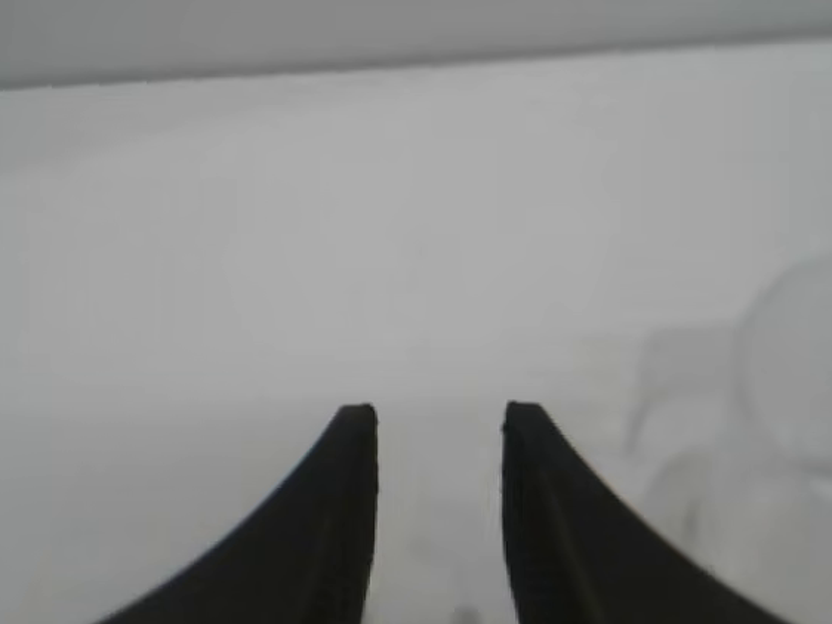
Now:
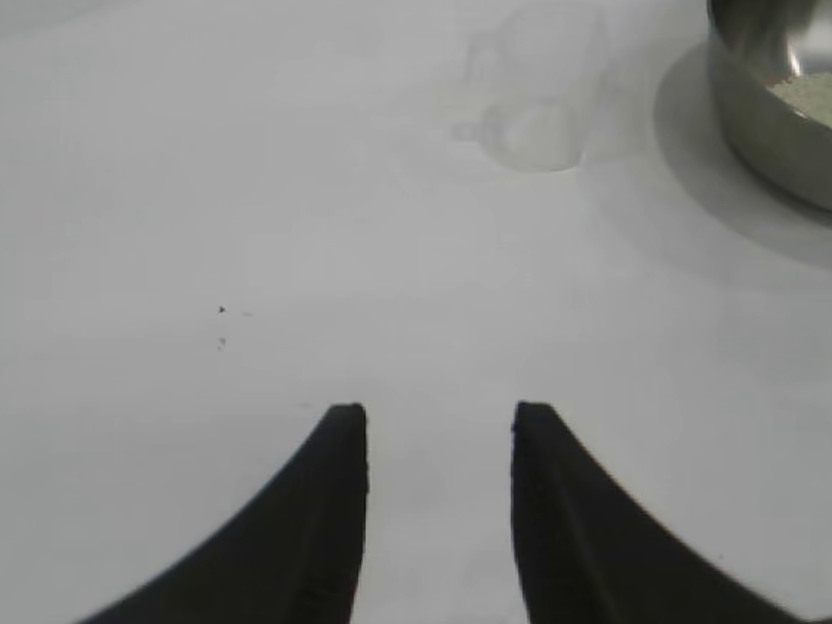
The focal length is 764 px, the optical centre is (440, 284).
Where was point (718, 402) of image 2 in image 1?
out of view
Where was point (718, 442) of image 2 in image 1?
out of view
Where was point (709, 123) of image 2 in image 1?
out of view
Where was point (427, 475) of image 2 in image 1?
out of view
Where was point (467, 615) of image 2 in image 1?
out of view
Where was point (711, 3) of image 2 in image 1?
out of view
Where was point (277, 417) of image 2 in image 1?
out of view
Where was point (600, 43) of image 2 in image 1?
out of view
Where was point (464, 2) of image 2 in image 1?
[622, 236]
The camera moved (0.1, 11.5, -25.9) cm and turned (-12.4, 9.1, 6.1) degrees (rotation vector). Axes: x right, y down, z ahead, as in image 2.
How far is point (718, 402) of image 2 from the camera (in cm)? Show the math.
Match in image 1: out of view, so can't triangulate
Depth ≈ 36.9 cm
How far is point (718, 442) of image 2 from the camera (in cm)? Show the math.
Match in image 1: out of view, so can't triangulate
Depth ≈ 35.8 cm
